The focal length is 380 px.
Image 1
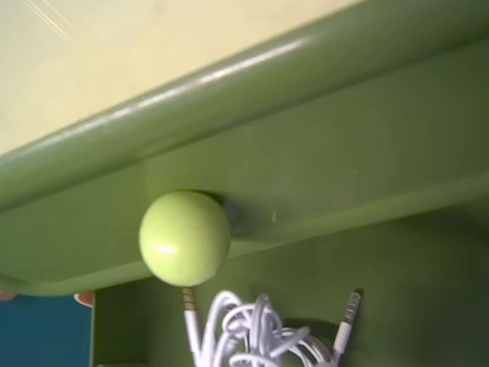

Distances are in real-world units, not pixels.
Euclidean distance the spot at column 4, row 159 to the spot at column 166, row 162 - 4 cm
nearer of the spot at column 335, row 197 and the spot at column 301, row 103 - the spot at column 301, row 103
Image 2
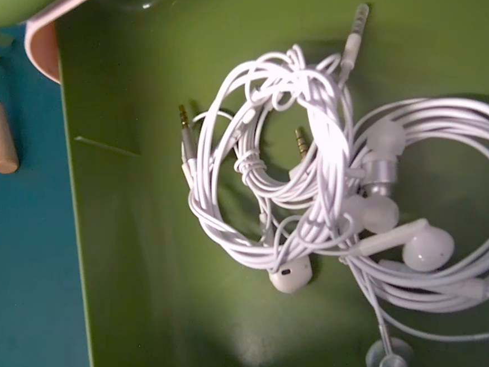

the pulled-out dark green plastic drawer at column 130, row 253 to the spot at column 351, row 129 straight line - 10 cm
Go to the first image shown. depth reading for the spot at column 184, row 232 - 9 cm
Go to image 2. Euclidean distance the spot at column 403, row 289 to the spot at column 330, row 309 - 3 cm
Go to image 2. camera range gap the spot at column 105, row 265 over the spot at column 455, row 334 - 3 cm
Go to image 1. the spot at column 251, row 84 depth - 7 cm
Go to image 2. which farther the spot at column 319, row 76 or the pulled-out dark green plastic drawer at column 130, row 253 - the pulled-out dark green plastic drawer at column 130, row 253
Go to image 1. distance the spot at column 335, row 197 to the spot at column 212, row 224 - 3 cm
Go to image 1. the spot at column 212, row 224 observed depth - 9 cm
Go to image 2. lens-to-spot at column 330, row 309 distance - 14 cm
